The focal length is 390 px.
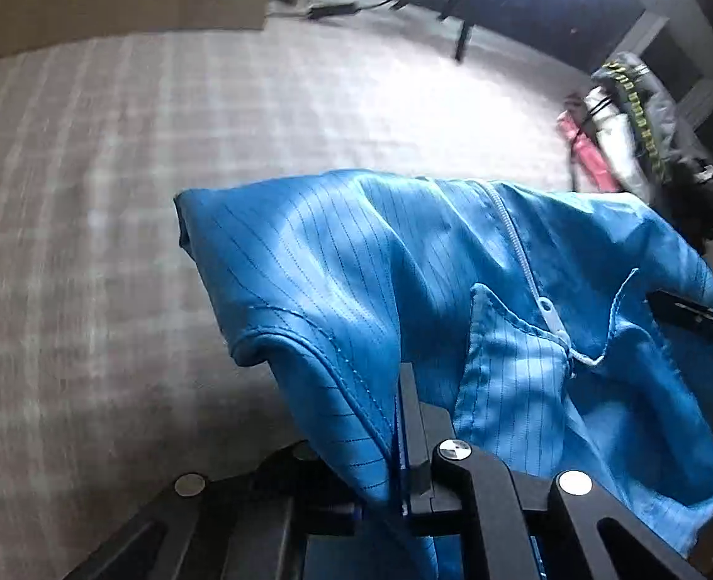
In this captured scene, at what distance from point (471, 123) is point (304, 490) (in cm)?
43.3

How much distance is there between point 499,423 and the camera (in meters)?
0.140

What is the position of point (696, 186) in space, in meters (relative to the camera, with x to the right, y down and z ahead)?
(0.383, -0.112, 0.299)

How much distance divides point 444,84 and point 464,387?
0.424 meters

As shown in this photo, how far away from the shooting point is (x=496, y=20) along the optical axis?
0.599 m

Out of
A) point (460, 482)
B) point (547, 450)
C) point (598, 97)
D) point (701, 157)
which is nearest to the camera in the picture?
point (460, 482)

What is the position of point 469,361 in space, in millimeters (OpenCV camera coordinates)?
(45, 29, 150)

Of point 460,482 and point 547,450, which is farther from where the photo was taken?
point 547,450

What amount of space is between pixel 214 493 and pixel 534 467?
128 millimetres

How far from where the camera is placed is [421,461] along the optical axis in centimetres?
7.6

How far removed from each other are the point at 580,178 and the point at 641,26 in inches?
29.20

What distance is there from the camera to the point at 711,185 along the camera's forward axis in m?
0.283

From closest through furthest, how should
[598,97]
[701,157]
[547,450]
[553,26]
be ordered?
1. [547,450]
2. [701,157]
3. [598,97]
4. [553,26]

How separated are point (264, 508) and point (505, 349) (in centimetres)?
12.3

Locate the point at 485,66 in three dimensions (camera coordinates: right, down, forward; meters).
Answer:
(0.208, -0.368, 0.536)

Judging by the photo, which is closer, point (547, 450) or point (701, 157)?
point (547, 450)

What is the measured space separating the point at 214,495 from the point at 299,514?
0.017 m

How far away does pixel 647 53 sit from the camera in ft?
2.288

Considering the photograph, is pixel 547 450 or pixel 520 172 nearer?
pixel 547 450

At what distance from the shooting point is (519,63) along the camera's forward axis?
0.617m

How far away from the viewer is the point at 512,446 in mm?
137

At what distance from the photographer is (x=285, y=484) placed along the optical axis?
0.071m

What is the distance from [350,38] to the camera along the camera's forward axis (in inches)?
16.69
